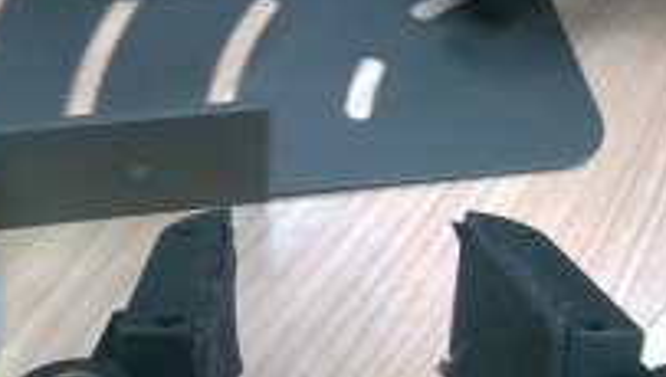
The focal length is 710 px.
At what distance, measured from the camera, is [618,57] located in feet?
0.756

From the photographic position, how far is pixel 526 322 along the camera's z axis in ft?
0.276

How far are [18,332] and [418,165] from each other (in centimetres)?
11.4

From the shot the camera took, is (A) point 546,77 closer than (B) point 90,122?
No

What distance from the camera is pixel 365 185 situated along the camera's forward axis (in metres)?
0.196

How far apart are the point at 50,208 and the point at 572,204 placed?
139 mm

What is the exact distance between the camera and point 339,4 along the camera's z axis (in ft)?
0.759

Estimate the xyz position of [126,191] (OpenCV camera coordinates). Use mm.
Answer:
(-52, 1, 177)

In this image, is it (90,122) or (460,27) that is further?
(460,27)

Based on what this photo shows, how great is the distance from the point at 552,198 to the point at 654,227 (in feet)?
0.091

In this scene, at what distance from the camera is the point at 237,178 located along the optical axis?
18.0cm

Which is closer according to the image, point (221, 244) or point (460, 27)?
point (221, 244)

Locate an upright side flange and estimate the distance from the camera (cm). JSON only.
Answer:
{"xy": [93, 165], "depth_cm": 16.5}

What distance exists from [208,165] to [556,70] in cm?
11.4

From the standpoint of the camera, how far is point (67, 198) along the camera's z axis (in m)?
0.175

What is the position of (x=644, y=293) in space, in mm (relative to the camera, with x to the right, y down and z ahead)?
(80, 27, 188)

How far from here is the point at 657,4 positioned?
0.801 ft

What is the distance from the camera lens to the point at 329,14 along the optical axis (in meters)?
0.229
